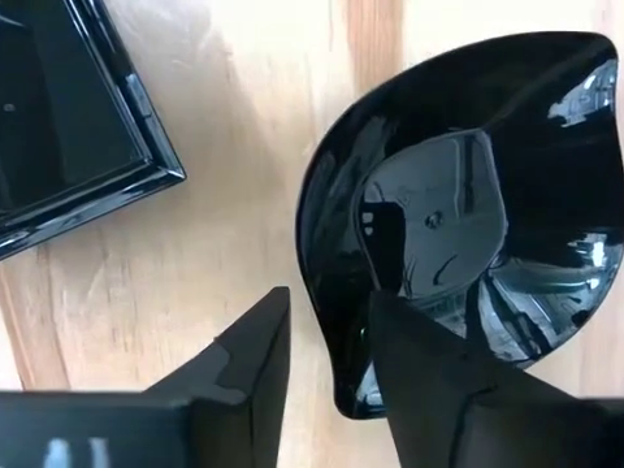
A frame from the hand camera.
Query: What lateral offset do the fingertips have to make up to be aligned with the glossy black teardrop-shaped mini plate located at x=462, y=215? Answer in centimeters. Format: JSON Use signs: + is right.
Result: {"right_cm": 3.5}
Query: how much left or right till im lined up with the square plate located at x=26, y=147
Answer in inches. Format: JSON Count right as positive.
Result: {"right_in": -3.0}
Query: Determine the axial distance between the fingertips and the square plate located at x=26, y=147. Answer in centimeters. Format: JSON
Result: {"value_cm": 0.8}
